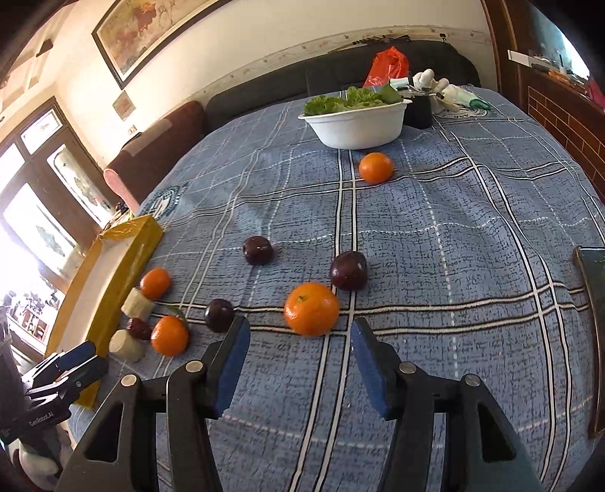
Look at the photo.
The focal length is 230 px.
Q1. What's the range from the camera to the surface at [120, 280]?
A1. approx. 24.8 cm

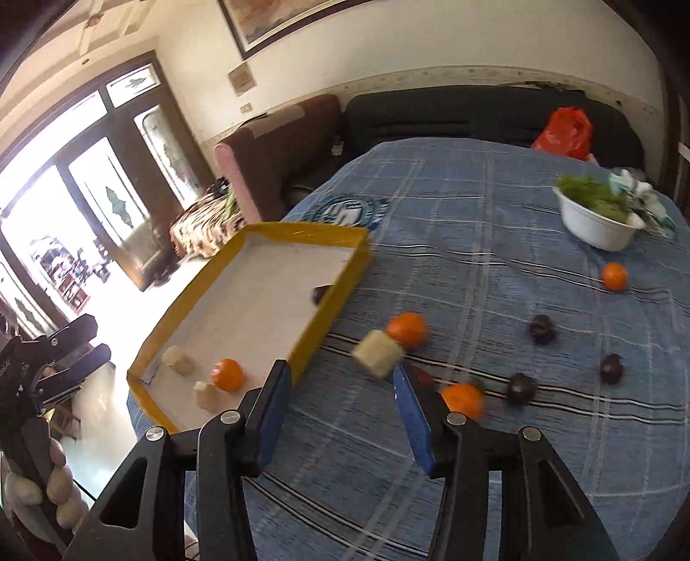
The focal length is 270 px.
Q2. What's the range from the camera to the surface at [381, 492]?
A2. approx. 15.7 cm

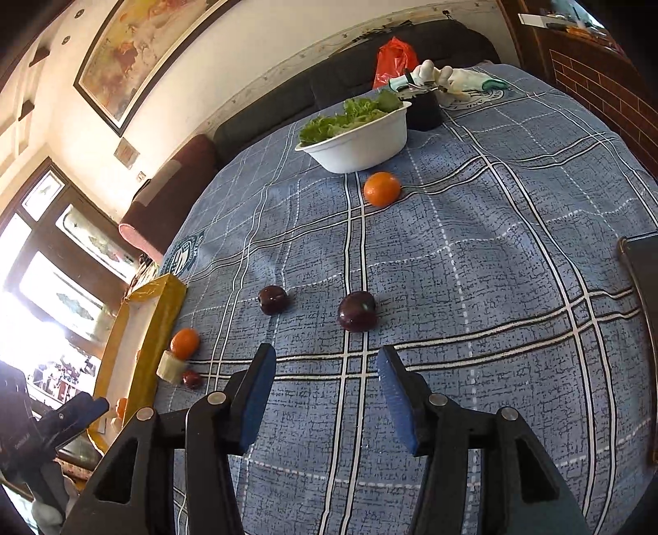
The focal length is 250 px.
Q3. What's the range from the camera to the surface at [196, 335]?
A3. approx. 26.2 cm

